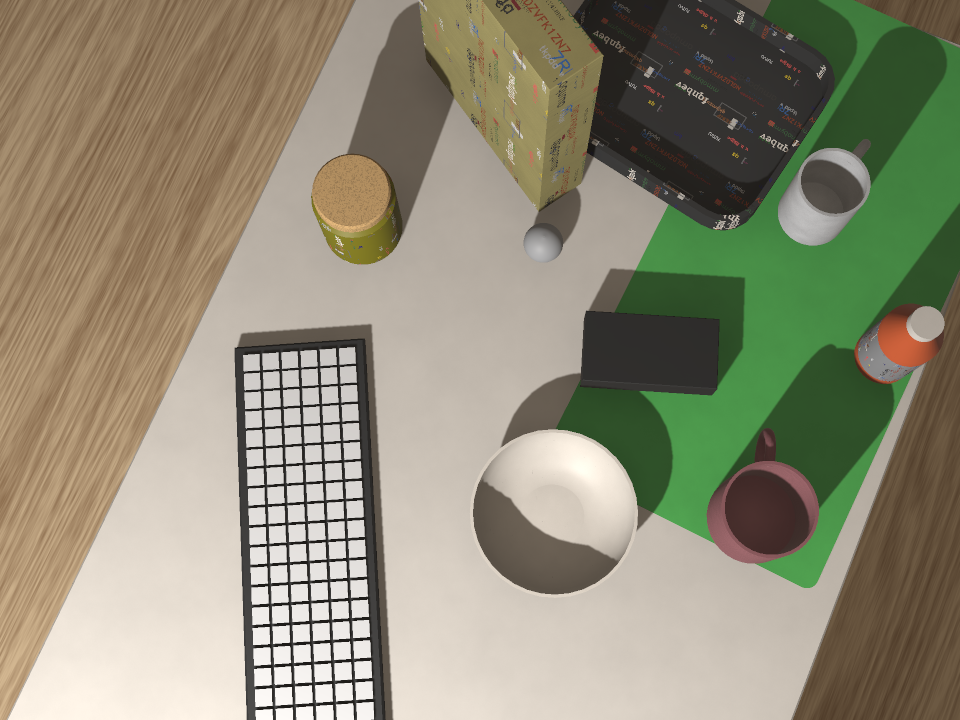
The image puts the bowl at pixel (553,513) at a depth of 1.33 m.
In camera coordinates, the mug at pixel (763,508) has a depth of 1.33 m.
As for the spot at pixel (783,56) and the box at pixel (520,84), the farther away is the spot at pixel (783,56).
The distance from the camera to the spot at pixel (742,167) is 1.40 m.
